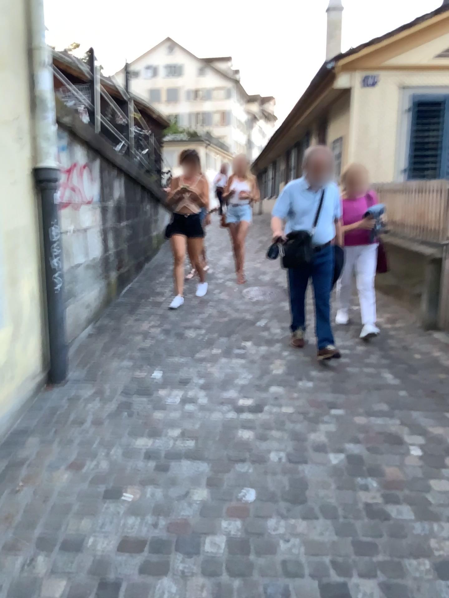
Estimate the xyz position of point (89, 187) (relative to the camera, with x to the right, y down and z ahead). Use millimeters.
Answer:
(-1155, -906, 4254)

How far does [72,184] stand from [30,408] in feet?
5.91

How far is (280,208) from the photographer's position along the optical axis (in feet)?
12.7

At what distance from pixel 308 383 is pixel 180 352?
3.37 ft

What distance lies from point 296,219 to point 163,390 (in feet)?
5.33

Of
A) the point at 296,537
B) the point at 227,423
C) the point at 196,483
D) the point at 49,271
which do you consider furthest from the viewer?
the point at 49,271

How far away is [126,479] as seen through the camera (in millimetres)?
2217

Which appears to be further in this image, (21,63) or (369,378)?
(369,378)

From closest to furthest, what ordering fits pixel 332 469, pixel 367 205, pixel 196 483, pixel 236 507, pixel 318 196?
1. pixel 236 507
2. pixel 196 483
3. pixel 332 469
4. pixel 318 196
5. pixel 367 205

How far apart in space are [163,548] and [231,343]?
7.54 feet

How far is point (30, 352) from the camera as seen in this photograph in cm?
290

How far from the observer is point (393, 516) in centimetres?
206

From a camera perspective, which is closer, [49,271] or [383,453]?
[383,453]

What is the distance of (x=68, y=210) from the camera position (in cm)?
373

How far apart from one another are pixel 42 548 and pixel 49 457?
599mm

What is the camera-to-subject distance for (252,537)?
1895 millimetres

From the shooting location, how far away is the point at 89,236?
428cm

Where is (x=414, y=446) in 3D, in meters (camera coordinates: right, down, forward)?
(1.00, 0.81, 2.60)

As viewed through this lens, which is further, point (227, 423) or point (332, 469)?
point (227, 423)

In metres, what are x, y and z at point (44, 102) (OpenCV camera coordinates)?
(-1.08, -1.14, 2.99)

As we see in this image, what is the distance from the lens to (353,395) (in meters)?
3.20

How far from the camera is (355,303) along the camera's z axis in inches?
174

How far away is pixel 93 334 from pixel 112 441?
179cm
